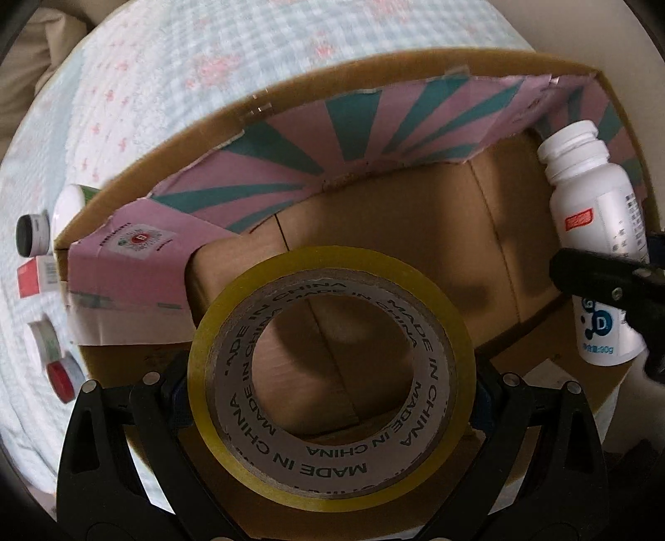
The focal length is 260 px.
Give a pixel on a blue checked bedspread, and its distance along the optical axis in centimetres. Answer: <208, 75>, 16.0 centimetres
How far does the camera sit from the open cardboard box located at <416, 212>? Answer in centimetres. Answer: 15.7
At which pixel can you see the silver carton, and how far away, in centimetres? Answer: Not in this picture.
For the log: distance between the spot at pixel <236, 63> and the spot at pixel <469, 259>? Answer in centimetres. Answer: 24.2
